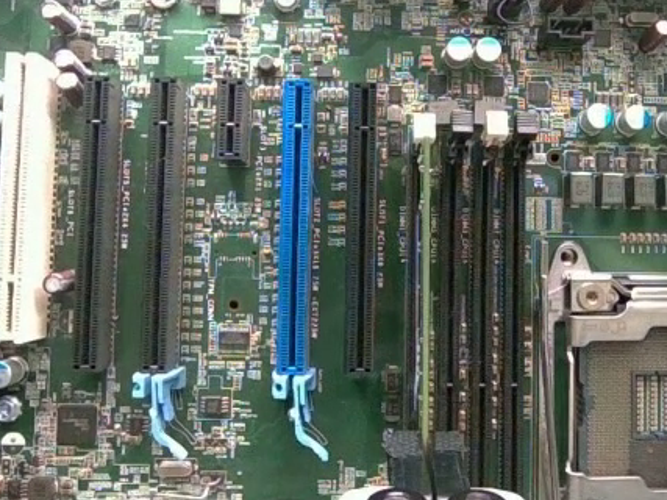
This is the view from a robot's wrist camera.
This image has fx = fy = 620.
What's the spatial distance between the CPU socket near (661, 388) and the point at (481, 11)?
About 13.7 centimetres apart.

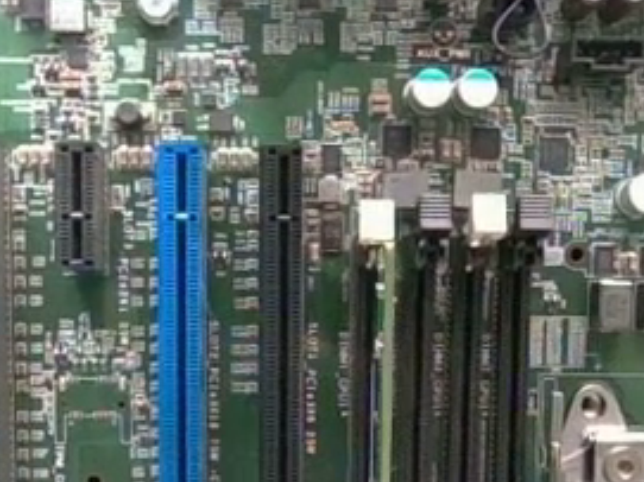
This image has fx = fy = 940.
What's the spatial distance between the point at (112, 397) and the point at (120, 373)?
About 0.5 centimetres apart.

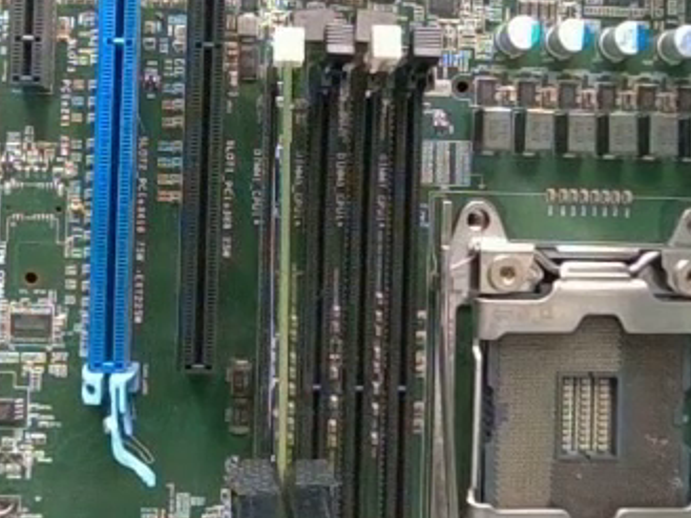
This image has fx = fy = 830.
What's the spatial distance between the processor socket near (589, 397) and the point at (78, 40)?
About 15.2 centimetres apart.

